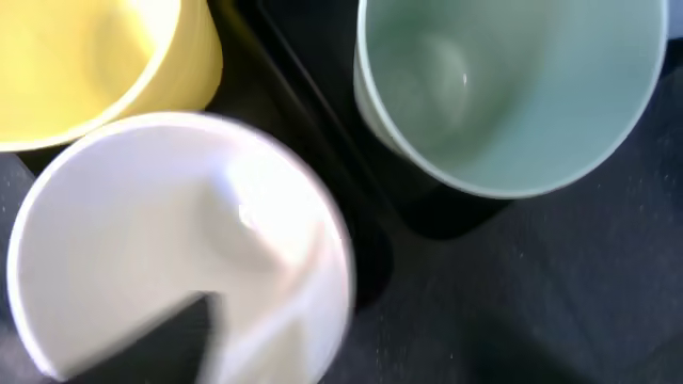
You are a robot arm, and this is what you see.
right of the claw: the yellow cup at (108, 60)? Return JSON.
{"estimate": false}
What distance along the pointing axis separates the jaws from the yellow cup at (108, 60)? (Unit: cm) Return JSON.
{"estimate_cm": 8.6}
